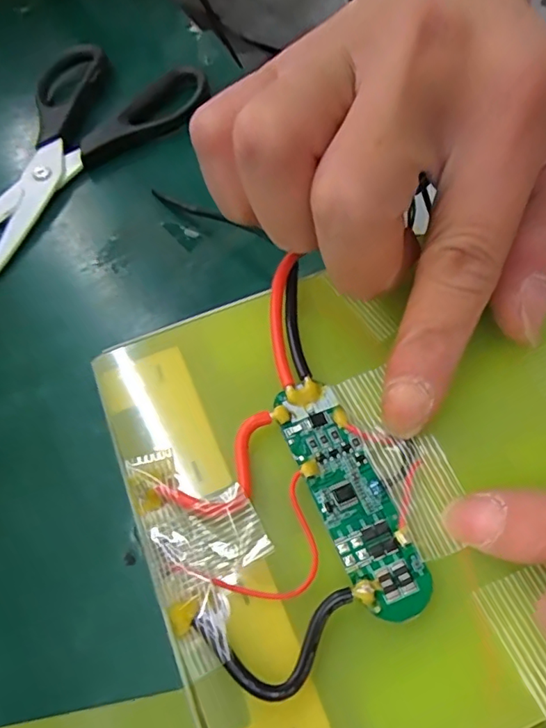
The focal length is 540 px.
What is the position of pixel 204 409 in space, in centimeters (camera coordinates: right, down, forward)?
(-1.9, 1.4, 15.4)

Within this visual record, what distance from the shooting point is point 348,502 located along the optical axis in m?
0.128

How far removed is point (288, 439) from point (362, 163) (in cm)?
6.7

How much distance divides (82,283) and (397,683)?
0.253 m

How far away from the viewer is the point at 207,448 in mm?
145

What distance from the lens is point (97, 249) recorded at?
308 mm

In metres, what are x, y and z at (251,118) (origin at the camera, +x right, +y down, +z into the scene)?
(-0.004, -0.050, 0.125)

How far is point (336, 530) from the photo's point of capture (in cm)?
12.4

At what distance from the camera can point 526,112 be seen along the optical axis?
0.423 ft

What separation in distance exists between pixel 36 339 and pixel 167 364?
140 millimetres

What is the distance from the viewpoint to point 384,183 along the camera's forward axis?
12.2 cm

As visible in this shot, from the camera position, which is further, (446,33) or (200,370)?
(200,370)

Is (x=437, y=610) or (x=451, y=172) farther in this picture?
(x=451, y=172)

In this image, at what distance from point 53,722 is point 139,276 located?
20.4cm

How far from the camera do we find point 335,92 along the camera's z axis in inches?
5.34

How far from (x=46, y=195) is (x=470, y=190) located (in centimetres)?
26.8

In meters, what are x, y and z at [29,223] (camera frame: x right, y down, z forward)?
(-0.130, -0.072, 0.321)

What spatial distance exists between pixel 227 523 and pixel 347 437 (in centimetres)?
3.8

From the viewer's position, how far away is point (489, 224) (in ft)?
0.433

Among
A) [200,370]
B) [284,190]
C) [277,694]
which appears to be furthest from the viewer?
[200,370]

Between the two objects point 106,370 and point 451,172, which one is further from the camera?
point 106,370

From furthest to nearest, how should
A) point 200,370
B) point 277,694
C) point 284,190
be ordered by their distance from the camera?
point 200,370, point 284,190, point 277,694

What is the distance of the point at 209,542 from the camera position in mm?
126
